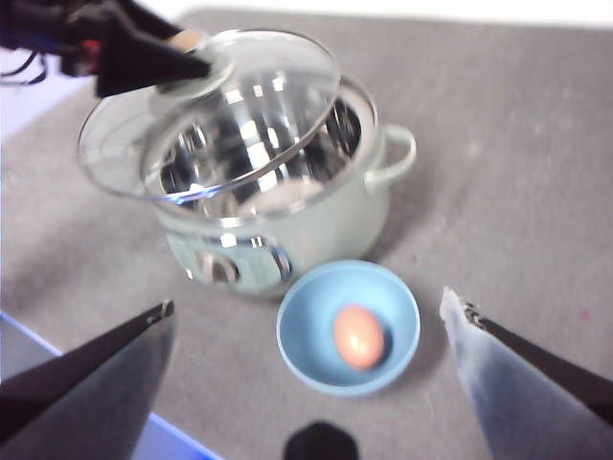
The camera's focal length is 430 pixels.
<question>Need depth of the plate located at column 306, row 331 from the camera. Report lengths in mm. Roughly is fine. Spell it out.</question>
<answer>Three hundred ninety-six millimetres.</answer>
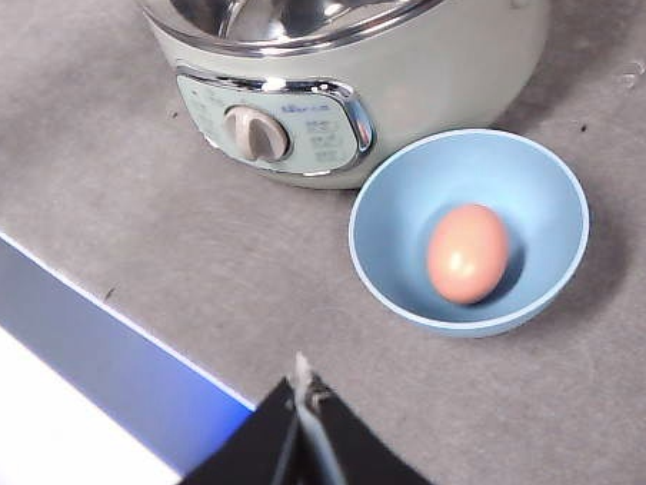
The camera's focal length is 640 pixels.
<question>Need depth of the plate located at column 395, row 229 from the camera. Report lengths in mm. Roughly is fine. Spell it out.</question>
<answer>Three hundred eighty-one millimetres.</answer>
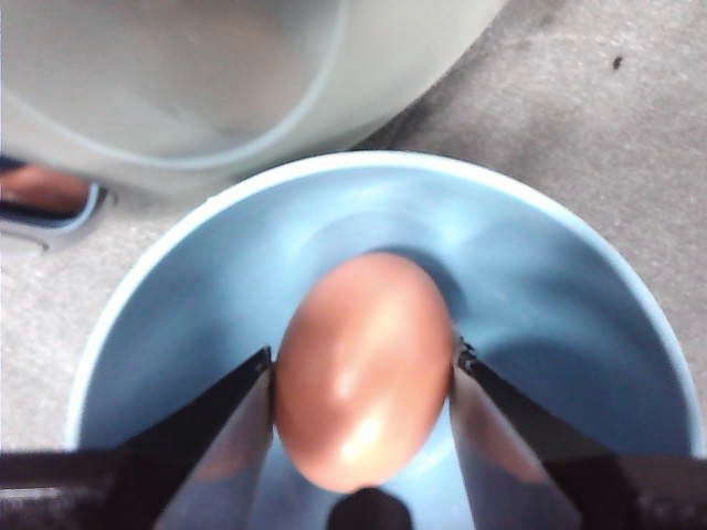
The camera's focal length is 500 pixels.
<question>Need depth of the smooth brown egg located at column 365, row 370 from the camera. Report lengths in mm. Roughly is fine. Spell it out.</question>
<answer>One hundred seven millimetres.</answer>
